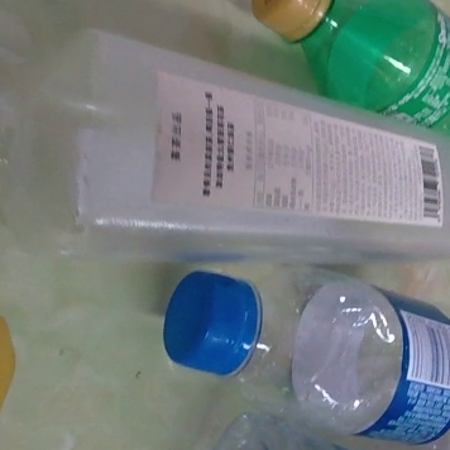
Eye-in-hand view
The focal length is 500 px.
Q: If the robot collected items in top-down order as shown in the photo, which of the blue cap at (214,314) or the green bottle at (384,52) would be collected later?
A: the blue cap
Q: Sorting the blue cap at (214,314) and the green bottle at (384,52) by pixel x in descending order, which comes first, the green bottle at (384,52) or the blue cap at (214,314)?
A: the green bottle
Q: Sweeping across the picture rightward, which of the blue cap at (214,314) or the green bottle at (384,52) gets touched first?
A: the blue cap
